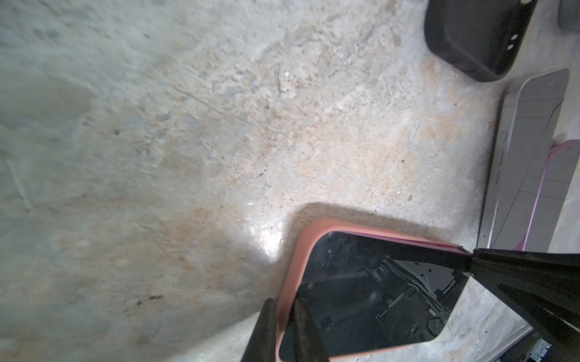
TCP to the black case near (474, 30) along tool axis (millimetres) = 74
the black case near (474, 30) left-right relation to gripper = right
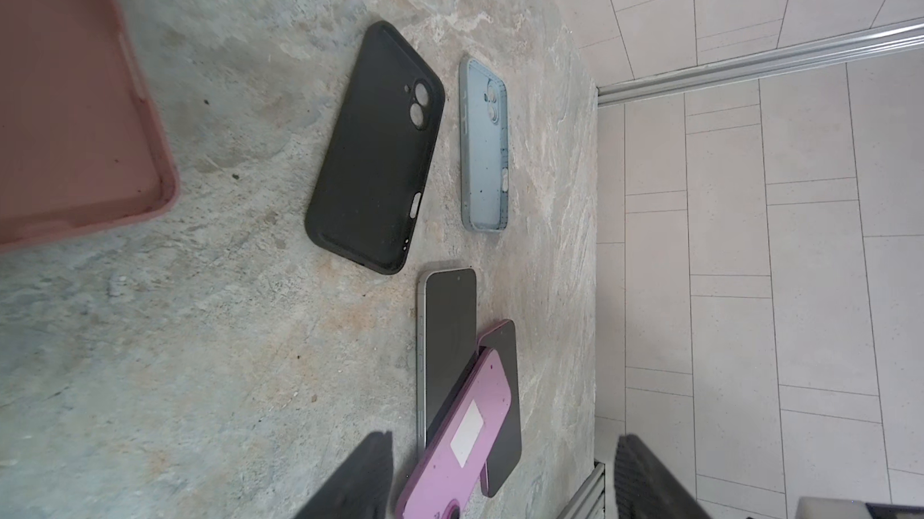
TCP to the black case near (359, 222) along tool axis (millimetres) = 156
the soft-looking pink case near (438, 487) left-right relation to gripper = left
